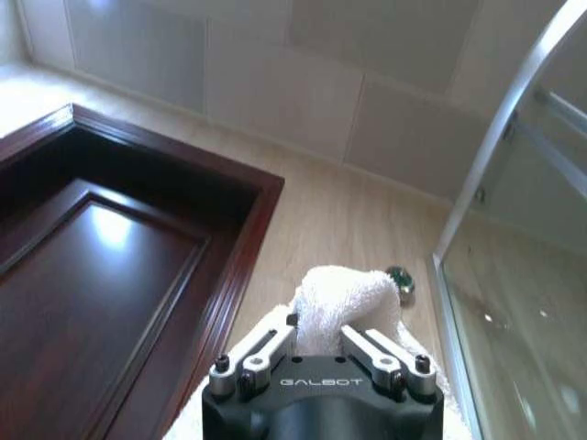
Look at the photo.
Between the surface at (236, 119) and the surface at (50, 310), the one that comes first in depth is the surface at (50, 310).
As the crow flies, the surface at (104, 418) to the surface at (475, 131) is 51.6 inches.
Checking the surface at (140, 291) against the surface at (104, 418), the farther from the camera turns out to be the surface at (140, 291).
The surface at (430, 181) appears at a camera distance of 48.2 inches.
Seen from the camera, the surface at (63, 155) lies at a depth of 41.9 inches.
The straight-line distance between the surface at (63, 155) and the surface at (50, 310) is 20.3 inches.
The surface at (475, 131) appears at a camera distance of 43.8 inches.
